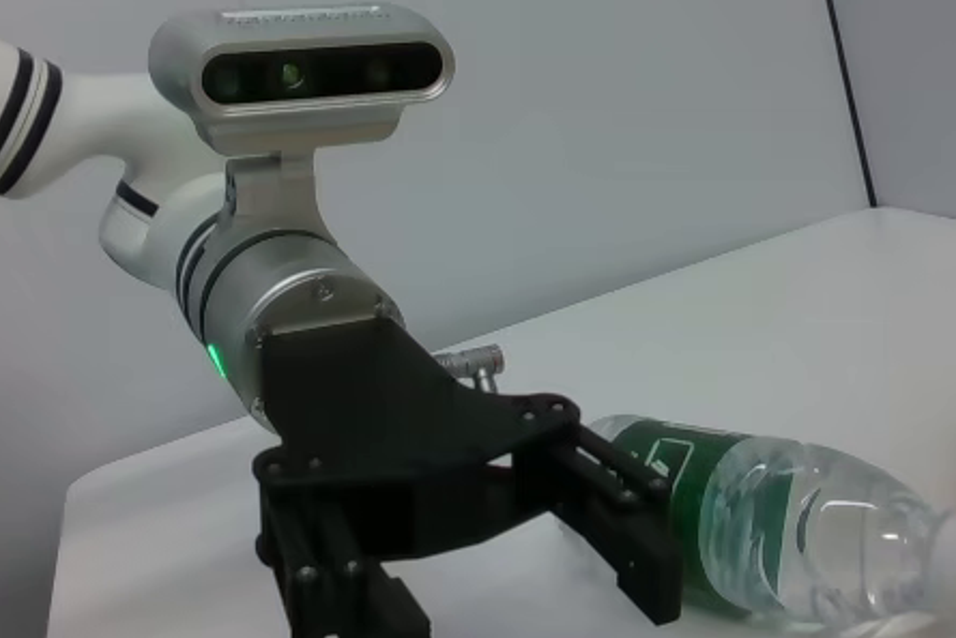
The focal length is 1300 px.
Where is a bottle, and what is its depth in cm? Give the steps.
Pixel: (793, 531)
Opposite edges: (791, 621), (818, 447)
Span in the image = √((818 - 791)² + (621 - 447)²) = 176 px
Real span ≈ 5.8 cm
Distance from the camera = focal length · real span / span in the image = 1300 · 5.8 / 176 = 42.8 cm
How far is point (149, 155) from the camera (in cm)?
53.8
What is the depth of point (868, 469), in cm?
43.7
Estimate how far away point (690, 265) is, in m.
0.932
